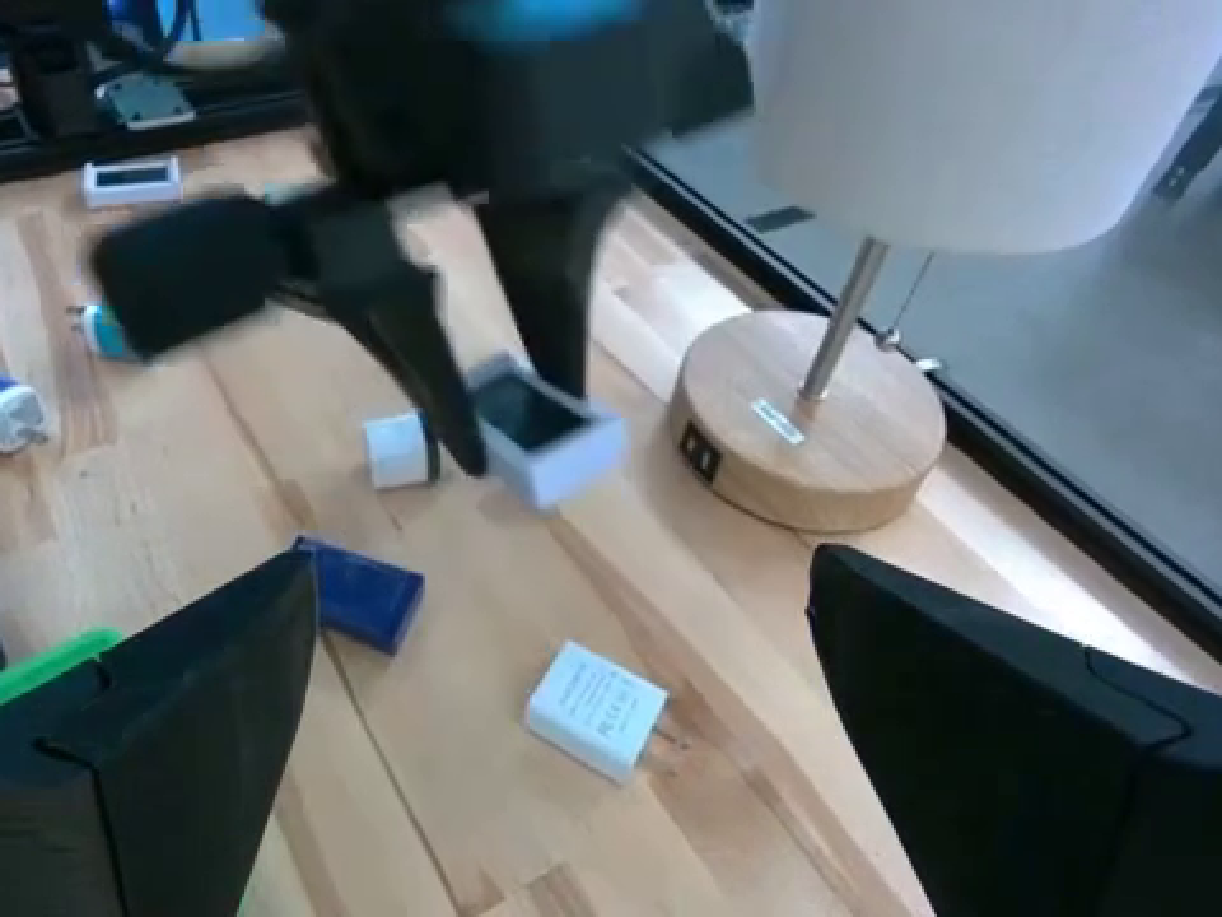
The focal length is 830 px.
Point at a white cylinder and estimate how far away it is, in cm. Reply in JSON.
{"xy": [963, 126], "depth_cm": 26.3}
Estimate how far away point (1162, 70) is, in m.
0.249
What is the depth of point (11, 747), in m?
0.059
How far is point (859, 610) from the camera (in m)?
0.095
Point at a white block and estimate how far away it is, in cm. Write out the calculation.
Pixel: (596, 704)
Endpoints: (541, 683), (647, 739)
Span in pixels = sqrt((647 - 541)^2 + (739 - 683)^2) = 120 px
Actual span: about 4.5 cm
Distance = focal length * actual span / span in pixels = 830 * 4.5 / 120 = 31.1 cm
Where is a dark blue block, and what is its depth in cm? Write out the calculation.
Pixel: (370, 594)
Endpoints: (337, 631), (362, 556)
Span in pixels = sqrt((362 - 337)^2 + (631 - 556)^2) = 79 px
Actual span: about 3.5 cm
Distance = focal length * actual span / span in pixels = 830 * 3.5 / 79 = 36.8 cm
